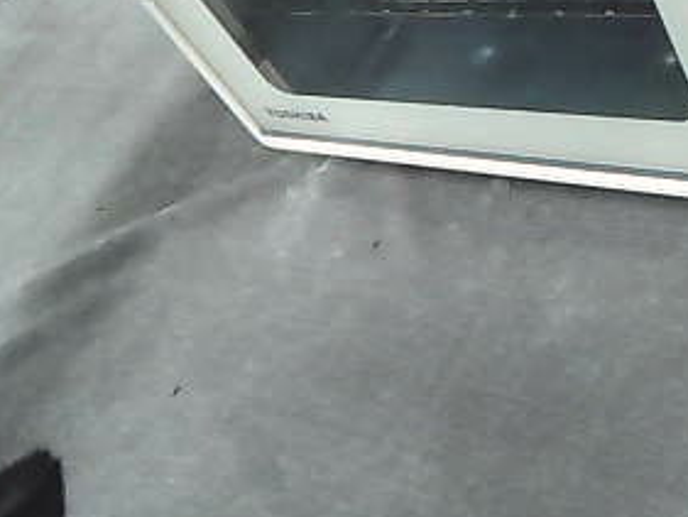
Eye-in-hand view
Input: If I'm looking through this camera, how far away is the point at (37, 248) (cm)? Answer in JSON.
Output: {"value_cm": 68.2}
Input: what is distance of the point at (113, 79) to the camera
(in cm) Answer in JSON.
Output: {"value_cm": 76.3}
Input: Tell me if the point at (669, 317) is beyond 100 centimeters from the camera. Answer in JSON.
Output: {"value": false}
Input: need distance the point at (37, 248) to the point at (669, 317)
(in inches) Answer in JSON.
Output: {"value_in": 15.9}
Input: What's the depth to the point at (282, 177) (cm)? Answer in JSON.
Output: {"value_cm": 60.7}
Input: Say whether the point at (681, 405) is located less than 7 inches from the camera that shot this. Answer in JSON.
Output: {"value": false}
